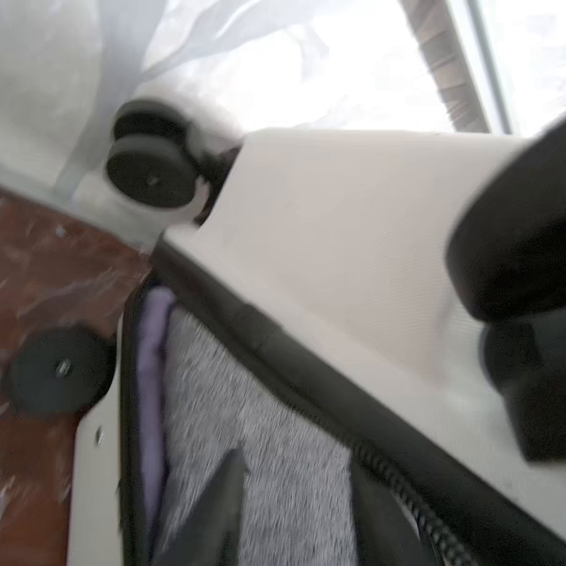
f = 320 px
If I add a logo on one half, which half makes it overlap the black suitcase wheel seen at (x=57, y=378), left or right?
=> Left
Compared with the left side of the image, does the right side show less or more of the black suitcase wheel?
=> Less
